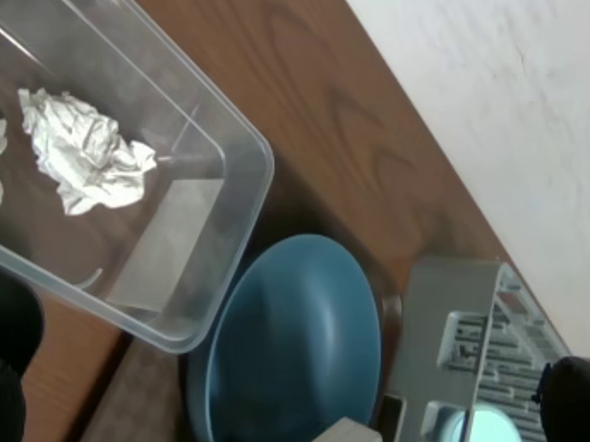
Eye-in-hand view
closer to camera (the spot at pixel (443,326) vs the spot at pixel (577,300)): spot at pixel (443,326)
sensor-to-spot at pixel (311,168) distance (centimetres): 52
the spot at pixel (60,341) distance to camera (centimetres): 33
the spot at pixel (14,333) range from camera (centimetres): 29
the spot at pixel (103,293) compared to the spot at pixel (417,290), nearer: spot at pixel (103,293)
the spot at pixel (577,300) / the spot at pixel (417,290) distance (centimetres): 46
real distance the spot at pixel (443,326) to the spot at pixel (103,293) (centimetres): 37
